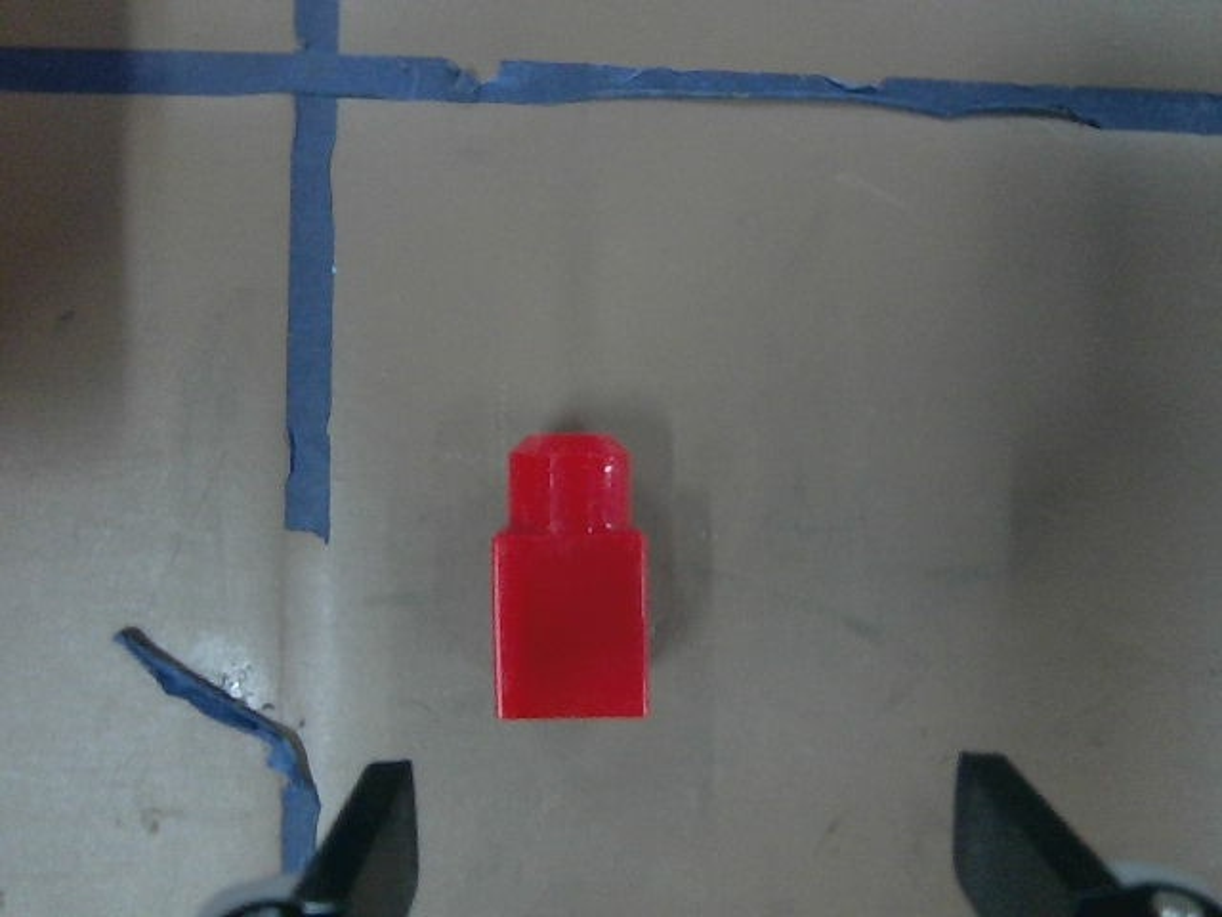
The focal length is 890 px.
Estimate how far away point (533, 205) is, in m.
0.207
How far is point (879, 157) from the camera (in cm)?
21.0
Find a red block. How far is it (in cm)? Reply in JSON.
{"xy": [569, 549], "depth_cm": 17.8}
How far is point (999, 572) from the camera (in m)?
0.214
